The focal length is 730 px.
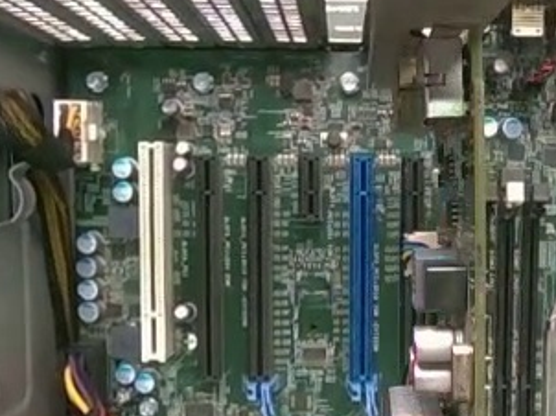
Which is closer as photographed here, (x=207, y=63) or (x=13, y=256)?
(x=13, y=256)

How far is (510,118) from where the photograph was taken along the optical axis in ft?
0.94

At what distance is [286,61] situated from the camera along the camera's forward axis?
0.977 feet

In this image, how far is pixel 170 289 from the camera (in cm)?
29.6

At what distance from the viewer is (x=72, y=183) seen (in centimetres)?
30.5

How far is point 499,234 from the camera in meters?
0.29

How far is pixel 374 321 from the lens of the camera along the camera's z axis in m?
0.29

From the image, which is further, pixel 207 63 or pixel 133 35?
pixel 207 63

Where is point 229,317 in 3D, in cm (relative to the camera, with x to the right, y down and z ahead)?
(-1.9, 4.5, 30.0)

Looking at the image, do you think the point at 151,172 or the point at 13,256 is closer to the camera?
the point at 13,256

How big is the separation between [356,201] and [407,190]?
0.02m

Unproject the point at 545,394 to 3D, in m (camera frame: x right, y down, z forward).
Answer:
(0.112, 0.078, 0.288)

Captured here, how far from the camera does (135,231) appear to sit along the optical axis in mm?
299

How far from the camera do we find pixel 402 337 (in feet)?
0.96

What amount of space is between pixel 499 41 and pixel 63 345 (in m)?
0.21

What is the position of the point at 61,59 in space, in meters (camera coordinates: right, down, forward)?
(-0.085, -0.059, 0.306)

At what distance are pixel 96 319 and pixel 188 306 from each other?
38 millimetres

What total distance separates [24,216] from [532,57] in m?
0.20

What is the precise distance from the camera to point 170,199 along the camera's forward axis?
11.72 inches

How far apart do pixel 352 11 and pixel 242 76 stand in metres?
0.07

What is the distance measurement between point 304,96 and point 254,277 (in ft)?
0.25
